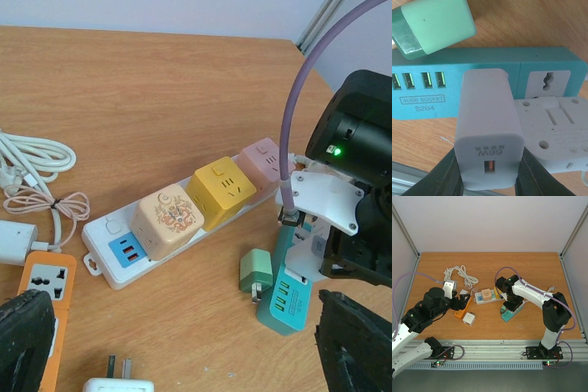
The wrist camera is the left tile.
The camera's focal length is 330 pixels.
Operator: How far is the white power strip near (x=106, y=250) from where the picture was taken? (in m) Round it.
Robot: I'd say 0.35m.
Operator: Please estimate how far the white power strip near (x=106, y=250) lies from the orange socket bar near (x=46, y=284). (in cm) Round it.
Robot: Approximately 7cm.
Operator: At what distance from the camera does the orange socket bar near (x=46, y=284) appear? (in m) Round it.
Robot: Depth: 0.31m.
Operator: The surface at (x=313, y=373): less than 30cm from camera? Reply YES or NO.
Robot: NO
